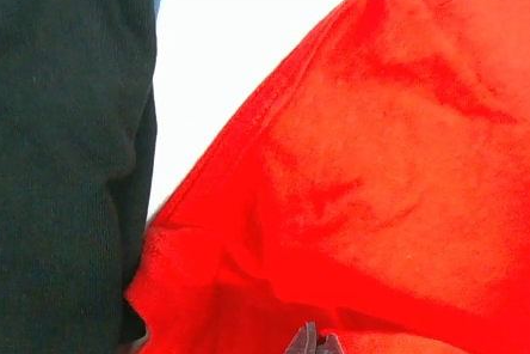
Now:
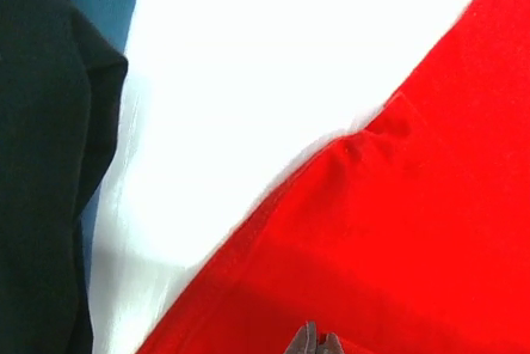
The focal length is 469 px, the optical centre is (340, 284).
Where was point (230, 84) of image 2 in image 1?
out of view
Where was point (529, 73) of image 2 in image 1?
out of view
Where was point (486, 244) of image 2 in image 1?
[505, 99]
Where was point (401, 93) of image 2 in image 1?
out of view
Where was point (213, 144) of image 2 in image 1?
out of view
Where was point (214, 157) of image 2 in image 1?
out of view
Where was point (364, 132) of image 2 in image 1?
out of view
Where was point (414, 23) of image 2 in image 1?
out of view
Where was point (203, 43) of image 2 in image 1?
out of view
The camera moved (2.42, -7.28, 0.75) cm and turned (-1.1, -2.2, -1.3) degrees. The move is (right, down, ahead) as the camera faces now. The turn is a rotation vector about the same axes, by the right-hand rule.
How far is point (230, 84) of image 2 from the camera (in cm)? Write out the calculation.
In image 1: out of view, so can't triangulate
Estimated depth: about 16.6 cm
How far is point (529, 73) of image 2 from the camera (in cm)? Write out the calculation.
In image 1: out of view, so can't triangulate
Estimated depth: about 19.9 cm
